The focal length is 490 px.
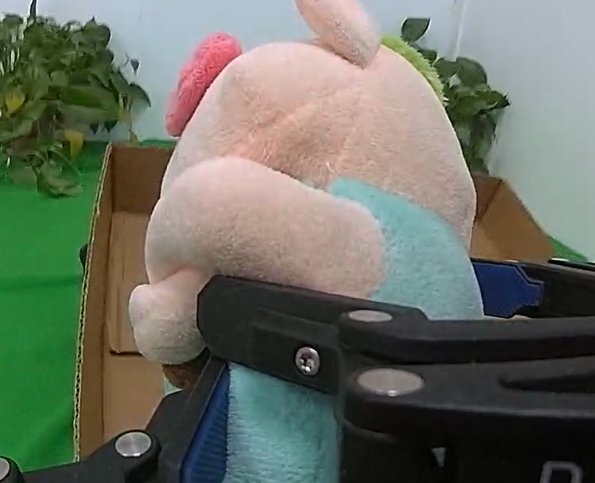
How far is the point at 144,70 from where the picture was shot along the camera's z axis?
99.1 centimetres

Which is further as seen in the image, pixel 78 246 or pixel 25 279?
pixel 78 246

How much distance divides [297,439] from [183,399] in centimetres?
2.5

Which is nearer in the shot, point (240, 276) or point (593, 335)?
point (593, 335)

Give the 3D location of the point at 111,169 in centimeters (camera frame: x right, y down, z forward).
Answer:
(-15.8, -5.9, 39.2)

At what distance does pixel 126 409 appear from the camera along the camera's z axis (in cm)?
28.0

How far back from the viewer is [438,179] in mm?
121

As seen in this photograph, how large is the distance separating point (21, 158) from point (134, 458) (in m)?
0.82

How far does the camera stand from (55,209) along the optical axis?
0.64 m

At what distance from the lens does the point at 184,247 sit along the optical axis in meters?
0.11

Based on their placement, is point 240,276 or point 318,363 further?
point 240,276

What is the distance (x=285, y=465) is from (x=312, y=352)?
30mm

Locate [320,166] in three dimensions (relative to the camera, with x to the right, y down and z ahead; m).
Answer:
(0.005, -0.018, 0.115)

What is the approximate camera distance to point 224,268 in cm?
10.6

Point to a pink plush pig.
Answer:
[312, 178]

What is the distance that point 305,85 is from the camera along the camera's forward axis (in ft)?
0.37

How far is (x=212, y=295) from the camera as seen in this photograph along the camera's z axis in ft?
0.34

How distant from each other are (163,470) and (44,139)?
827 millimetres
